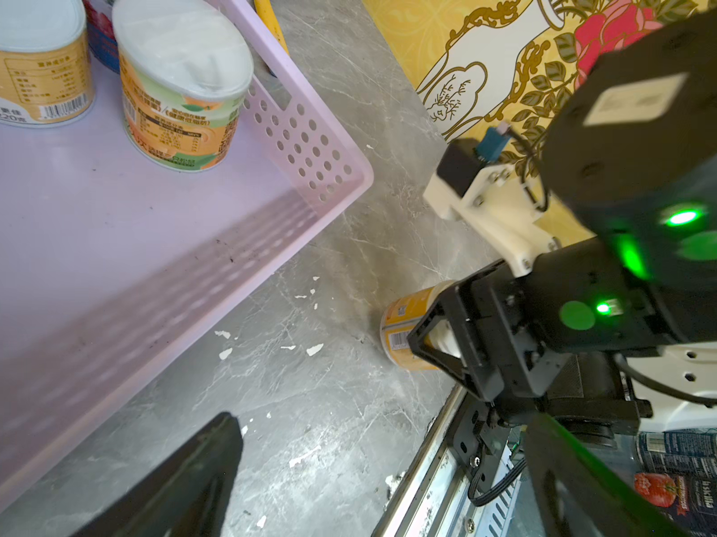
Q: Is distance camera to the surface at (225, 107) smaller than 10cm?
A: no
Q: Please report the distance between the lens and the surface at (260, 404). A rough figure will do.
A: 23cm
Q: Tell me the distance from the viewpoint to the surface at (347, 174). A rough figure will do.
A: 26cm
Q: Can you tell how far the surface at (195, 310) is from the camera? A rough figure will do.
A: 23cm
Q: Next: depth of the surface at (462, 77) minus depth of the surface at (326, 504). A rough figure will do.
A: 28cm
Q: At what distance from the camera does the surface at (244, 85) appear? A rough figure will do.
A: 21cm
Q: Any idea how far the surface at (326, 504) is from the surface at (195, 310)? A rough figure will do.
A: 17cm
